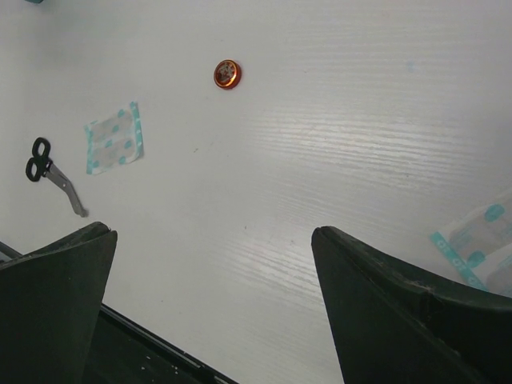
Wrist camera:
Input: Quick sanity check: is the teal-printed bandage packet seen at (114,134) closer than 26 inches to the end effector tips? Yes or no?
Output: yes
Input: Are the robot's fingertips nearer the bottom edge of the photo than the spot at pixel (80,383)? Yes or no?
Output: no
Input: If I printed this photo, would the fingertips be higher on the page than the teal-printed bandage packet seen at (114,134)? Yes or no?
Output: no
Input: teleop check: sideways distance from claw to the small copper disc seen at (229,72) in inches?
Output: right: 0.5 inches
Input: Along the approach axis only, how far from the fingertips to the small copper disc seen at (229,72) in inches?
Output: 7.9 inches
